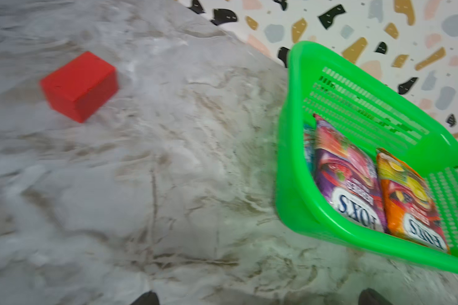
How long is the small red block (centimeters)?
6.2 cm
Quick one: depth of the small red block (centimeters)?
18.1 cm
